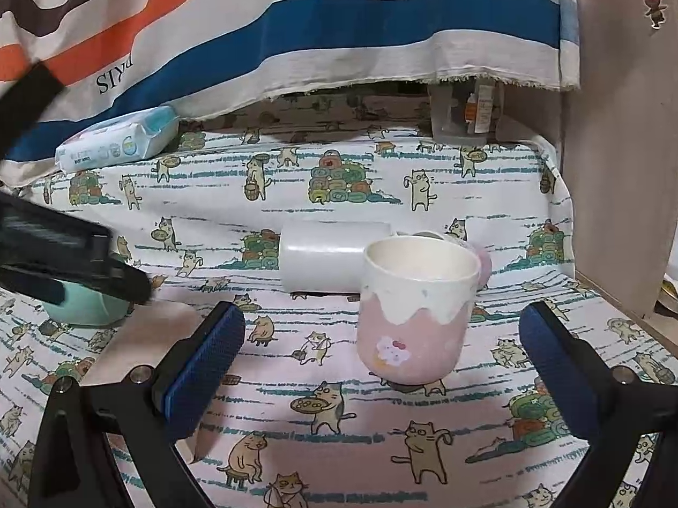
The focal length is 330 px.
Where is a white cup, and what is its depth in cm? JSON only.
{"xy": [417, 292], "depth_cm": 19.1}
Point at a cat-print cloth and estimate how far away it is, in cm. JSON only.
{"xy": [310, 447], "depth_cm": 15.9}
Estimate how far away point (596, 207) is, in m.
0.345
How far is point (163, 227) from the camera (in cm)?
37.6
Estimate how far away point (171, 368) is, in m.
0.063
